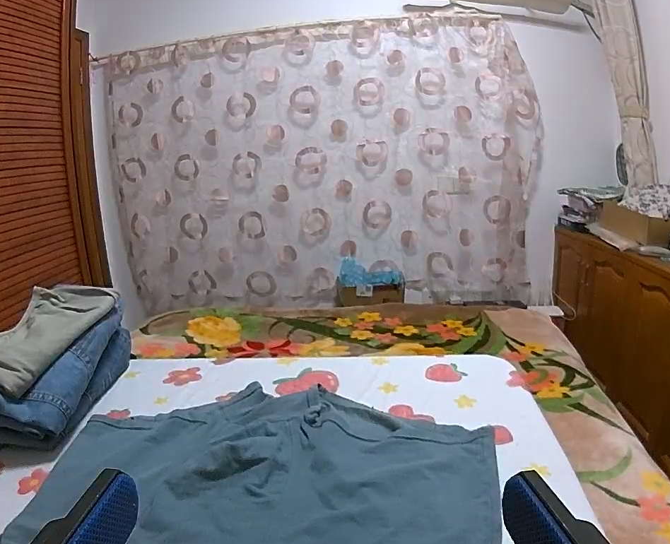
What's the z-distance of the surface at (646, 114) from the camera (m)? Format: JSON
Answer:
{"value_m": 1.56}
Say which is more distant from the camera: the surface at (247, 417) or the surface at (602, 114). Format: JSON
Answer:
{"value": "surface at (602, 114)"}
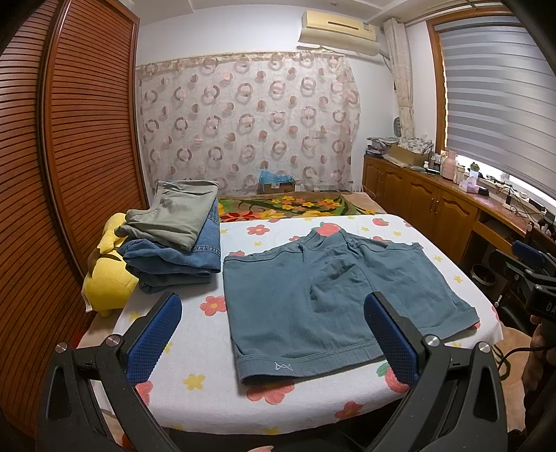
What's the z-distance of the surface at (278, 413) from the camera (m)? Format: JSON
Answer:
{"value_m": 0.16}
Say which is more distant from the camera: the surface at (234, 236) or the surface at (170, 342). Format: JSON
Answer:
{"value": "surface at (234, 236)"}
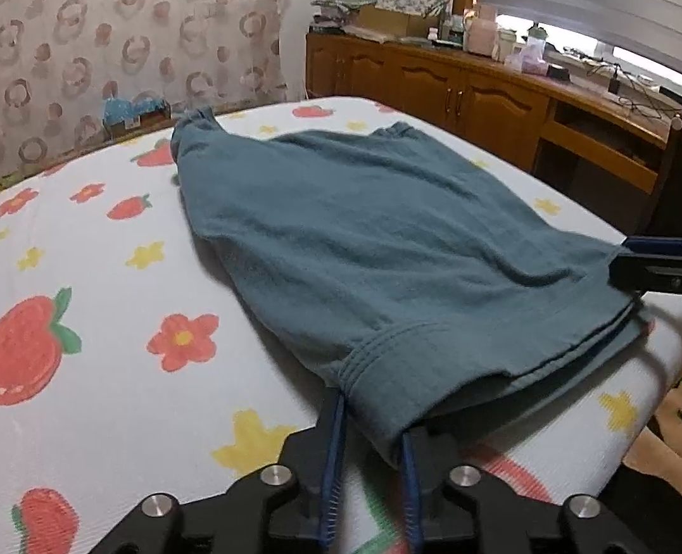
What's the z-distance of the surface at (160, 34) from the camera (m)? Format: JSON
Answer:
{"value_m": 1.43}
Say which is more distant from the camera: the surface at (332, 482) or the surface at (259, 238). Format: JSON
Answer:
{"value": "surface at (259, 238)"}
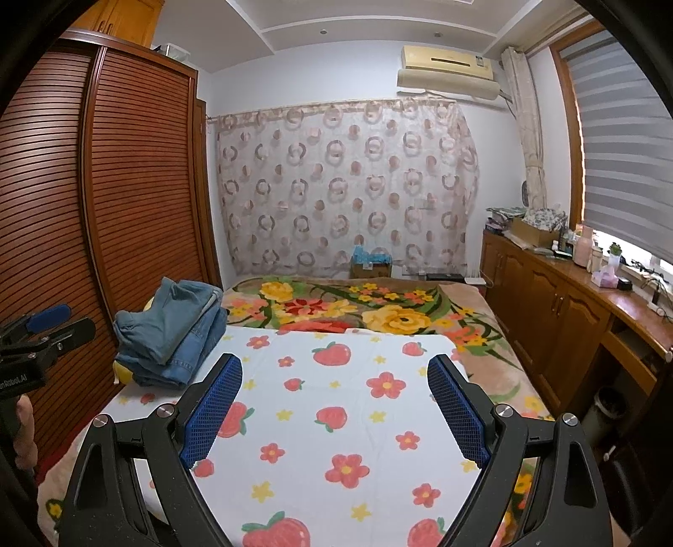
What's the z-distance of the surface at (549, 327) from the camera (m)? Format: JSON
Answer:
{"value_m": 1.05}
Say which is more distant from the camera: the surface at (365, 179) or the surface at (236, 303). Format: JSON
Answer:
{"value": "surface at (365, 179)"}
